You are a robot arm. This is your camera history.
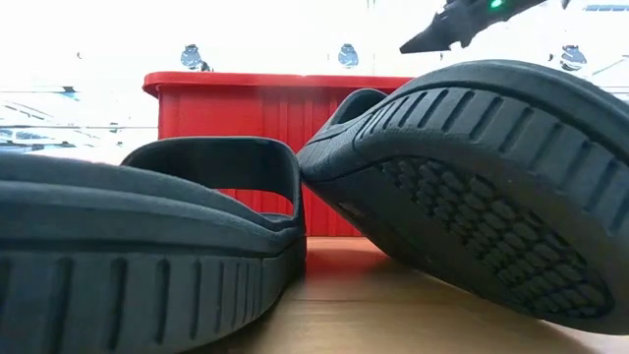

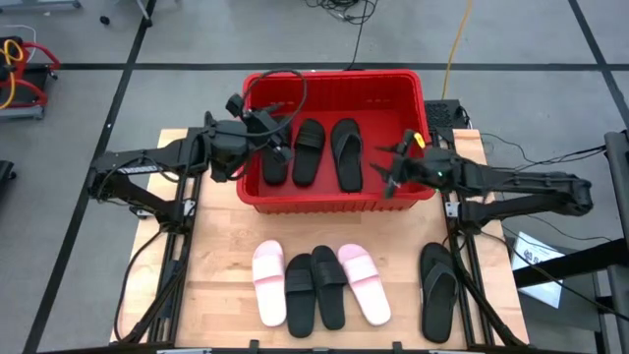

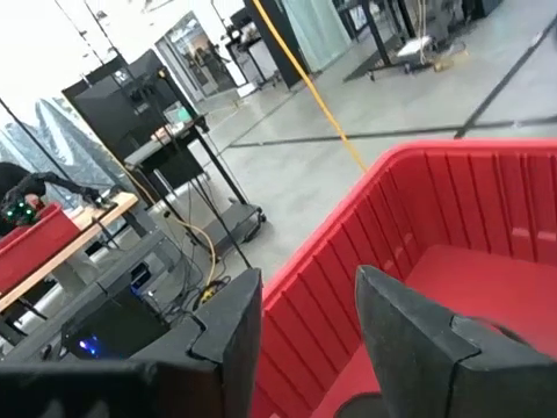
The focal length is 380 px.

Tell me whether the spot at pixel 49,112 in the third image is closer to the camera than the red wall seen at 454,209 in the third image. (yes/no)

No.

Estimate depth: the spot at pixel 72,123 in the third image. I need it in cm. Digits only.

368

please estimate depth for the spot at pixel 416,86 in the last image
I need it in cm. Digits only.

345

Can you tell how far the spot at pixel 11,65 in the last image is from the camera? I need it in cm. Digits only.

359

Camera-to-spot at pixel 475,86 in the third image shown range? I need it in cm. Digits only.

291

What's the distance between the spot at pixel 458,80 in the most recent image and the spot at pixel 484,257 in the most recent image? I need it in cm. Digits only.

300

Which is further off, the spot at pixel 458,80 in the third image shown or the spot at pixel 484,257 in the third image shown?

spot at pixel 458,80 in the third image shown

